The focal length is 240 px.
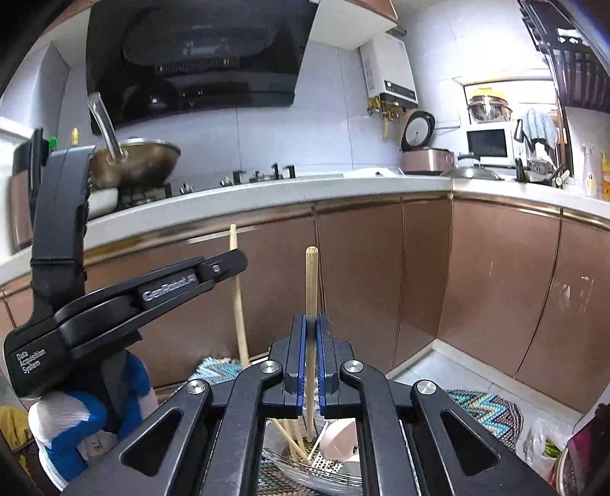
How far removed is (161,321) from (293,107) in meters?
1.05

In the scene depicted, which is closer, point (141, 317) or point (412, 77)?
point (141, 317)

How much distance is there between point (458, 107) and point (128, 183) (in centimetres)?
166.6

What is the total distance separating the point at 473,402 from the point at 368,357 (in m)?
0.48

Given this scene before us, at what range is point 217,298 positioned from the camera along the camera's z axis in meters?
0.44

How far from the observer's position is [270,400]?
69 millimetres

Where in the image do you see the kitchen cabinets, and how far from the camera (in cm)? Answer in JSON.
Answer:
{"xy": [419, 275], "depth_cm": 75.6}

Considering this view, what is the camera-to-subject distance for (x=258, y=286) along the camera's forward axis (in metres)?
0.48

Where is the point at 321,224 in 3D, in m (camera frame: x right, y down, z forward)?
(0.024, -0.078, 0.518)

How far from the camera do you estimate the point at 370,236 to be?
599 mm

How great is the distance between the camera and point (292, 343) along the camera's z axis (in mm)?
98

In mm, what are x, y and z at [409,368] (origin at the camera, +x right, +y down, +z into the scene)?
(446, 488, 913)

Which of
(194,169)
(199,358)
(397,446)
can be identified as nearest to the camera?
(397,446)

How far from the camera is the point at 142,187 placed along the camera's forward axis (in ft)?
1.68

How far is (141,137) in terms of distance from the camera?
2.240 feet

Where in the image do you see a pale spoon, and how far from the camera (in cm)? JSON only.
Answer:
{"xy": [339, 439], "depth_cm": 14.7}

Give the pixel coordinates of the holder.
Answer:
[324, 466]

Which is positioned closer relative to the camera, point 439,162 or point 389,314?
point 389,314

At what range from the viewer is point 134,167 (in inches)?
17.01
